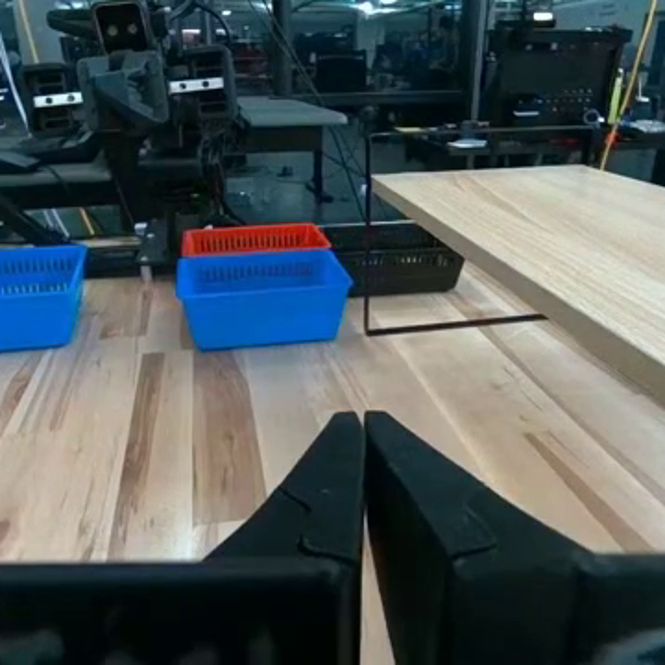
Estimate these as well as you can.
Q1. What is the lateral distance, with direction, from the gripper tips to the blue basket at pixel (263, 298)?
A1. 51 millimeters to the left

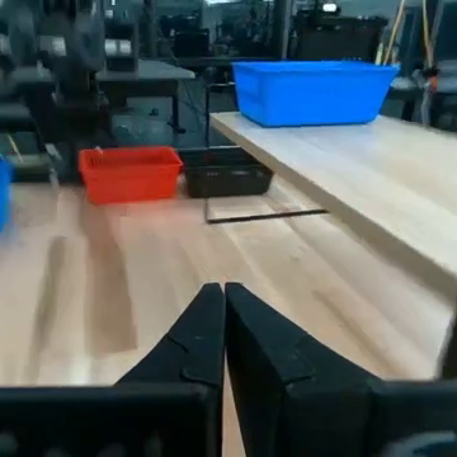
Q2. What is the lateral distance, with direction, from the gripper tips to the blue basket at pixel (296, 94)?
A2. 102 millimeters to the right

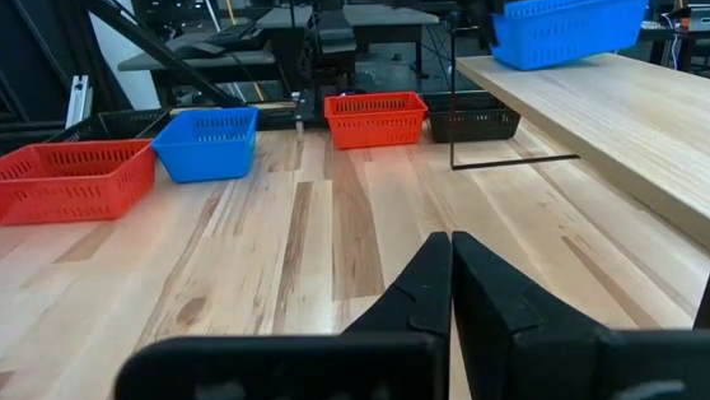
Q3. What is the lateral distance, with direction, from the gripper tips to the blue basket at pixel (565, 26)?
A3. 142 millimeters to the right

